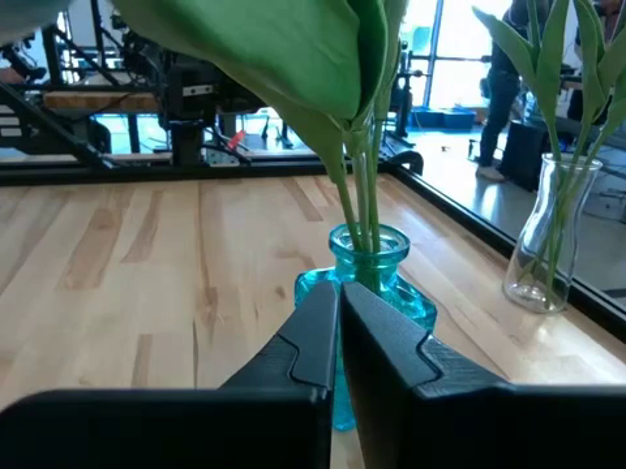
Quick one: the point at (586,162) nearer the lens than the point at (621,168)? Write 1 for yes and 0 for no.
1

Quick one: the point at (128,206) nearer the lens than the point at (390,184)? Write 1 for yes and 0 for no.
1

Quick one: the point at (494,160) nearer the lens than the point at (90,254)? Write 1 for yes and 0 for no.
0

